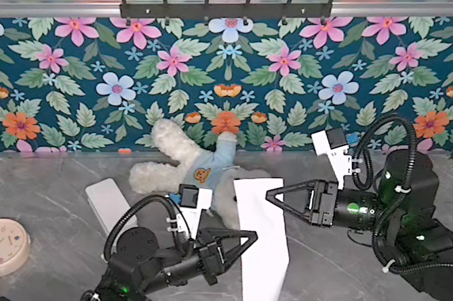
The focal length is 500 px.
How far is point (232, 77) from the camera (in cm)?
110.1
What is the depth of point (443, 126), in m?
1.200
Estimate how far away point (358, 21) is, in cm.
99.5
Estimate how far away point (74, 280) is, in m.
1.008
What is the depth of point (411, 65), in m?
1.069
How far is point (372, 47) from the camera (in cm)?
103.8
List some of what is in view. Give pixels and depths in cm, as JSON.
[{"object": "black hook rail", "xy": [165, 10], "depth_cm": 93.5}]
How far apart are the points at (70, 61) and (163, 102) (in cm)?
22.0
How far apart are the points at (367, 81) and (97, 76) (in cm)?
59.4
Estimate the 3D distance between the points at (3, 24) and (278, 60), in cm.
57.0
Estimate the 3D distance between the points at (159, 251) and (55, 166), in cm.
63.0
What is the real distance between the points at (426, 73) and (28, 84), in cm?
87.7
